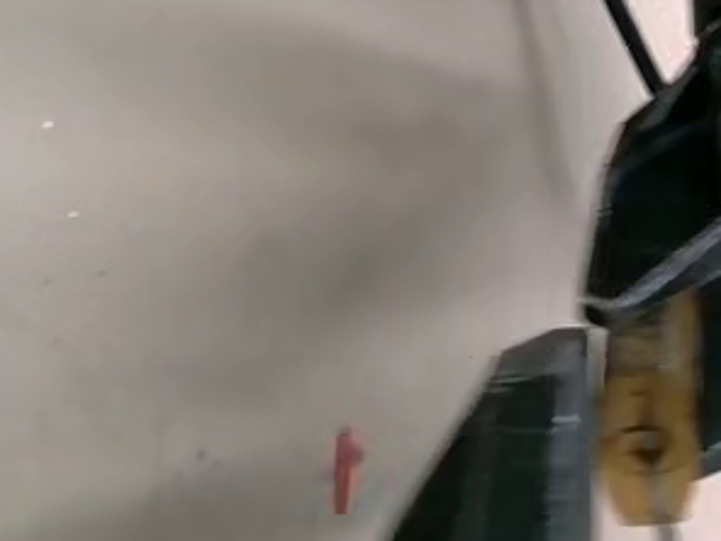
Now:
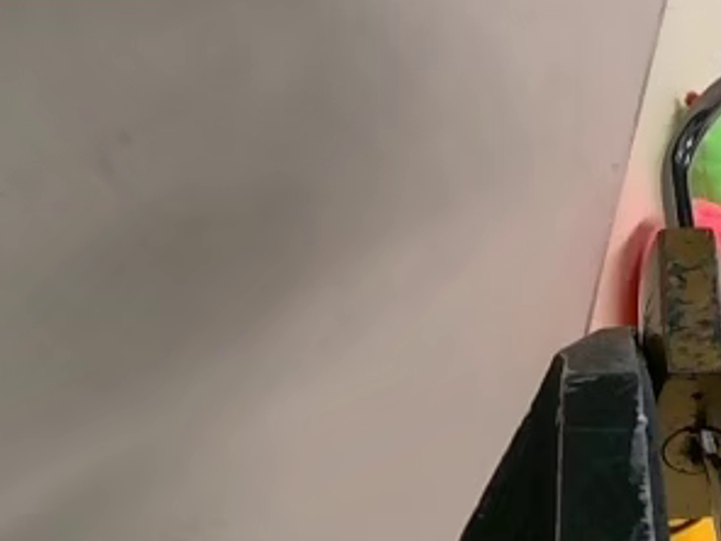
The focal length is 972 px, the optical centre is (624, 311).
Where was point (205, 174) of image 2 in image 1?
out of view
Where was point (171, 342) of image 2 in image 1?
out of view
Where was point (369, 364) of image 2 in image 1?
out of view
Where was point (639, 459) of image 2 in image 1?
on the gripper
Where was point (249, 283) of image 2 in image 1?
out of view
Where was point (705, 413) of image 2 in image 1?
on the gripper
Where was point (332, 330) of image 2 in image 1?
out of view
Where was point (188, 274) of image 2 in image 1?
out of view
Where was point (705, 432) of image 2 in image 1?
on the gripper
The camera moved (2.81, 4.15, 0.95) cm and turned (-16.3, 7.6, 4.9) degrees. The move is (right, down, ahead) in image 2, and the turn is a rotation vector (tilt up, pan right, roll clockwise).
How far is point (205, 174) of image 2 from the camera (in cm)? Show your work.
Same point in image 1: out of view, so can't triangulate
Depth by eye ≈ 19.9 cm
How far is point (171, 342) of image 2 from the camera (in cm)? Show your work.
Same point in image 1: out of view, so can't triangulate
Depth by eye ≈ 19.0 cm
